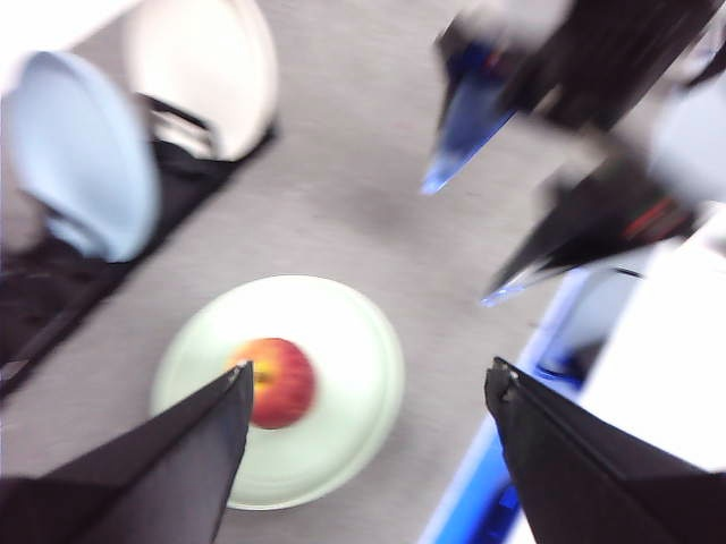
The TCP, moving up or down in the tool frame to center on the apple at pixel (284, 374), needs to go 6 in down.
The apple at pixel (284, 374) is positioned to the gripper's left.
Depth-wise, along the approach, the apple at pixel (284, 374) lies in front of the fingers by 9 in.
